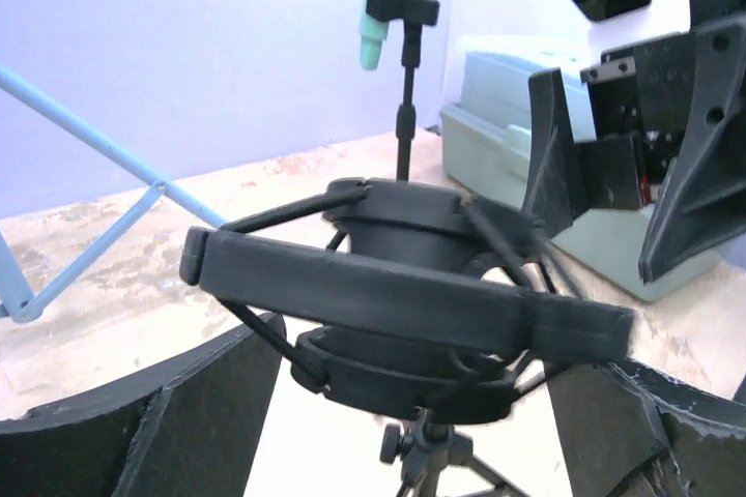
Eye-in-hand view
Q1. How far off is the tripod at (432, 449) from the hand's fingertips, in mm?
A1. 123

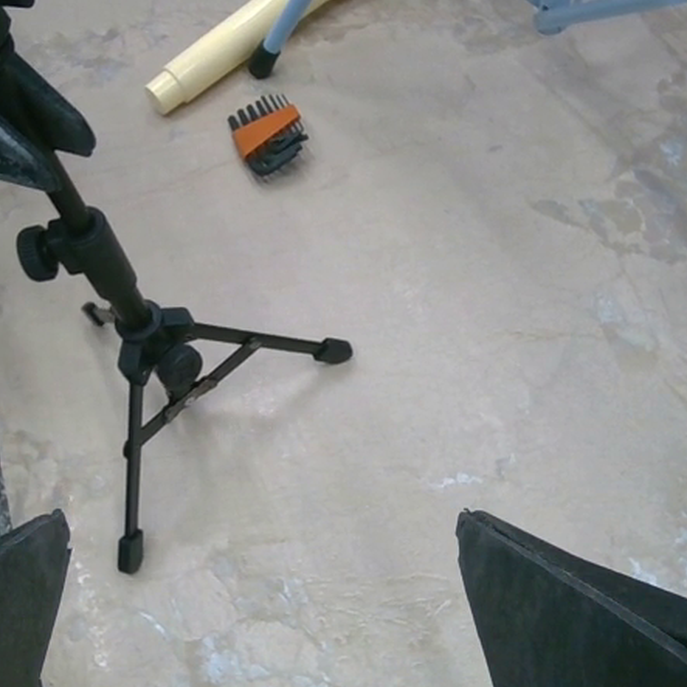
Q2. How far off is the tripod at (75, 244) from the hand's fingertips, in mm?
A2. 154

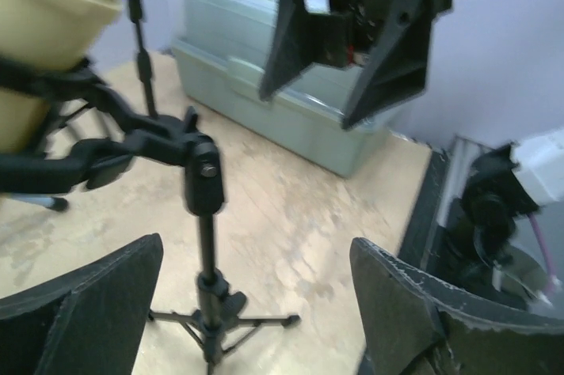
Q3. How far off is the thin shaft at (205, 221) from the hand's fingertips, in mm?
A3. 40

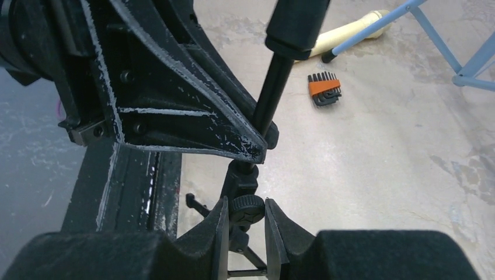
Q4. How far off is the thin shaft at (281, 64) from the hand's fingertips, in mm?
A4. 80

